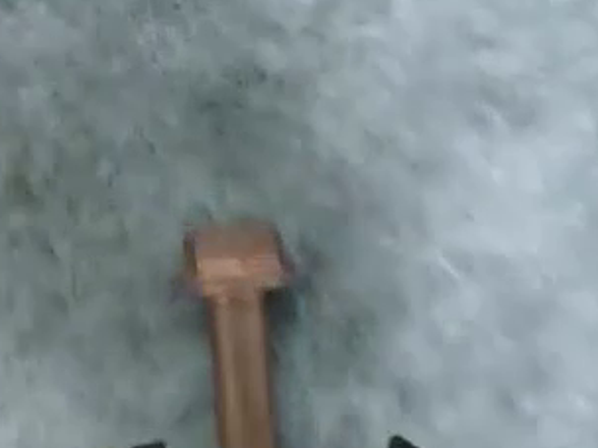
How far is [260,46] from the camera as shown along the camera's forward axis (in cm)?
15.7

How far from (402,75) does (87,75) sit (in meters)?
0.055

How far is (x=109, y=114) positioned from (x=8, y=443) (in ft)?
0.204

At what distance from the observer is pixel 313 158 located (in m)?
0.156

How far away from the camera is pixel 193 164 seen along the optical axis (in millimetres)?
157

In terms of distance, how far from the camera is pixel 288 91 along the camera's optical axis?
0.157m

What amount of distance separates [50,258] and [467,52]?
0.263 feet

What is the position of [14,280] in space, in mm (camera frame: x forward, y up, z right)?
(157, -10, -51)

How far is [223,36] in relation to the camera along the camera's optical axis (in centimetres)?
15.8

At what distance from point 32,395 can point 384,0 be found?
9.2 cm

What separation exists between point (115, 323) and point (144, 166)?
2.8cm

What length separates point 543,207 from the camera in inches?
6.06

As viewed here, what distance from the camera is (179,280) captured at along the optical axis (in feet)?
0.510

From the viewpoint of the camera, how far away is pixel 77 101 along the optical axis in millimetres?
158

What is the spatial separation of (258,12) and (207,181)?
0.030 meters

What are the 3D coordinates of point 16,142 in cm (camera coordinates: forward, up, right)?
(15.8, 1.5, -5.1)

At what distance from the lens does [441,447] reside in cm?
15.2

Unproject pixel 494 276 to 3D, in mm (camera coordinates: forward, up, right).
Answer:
(154, -9, 33)
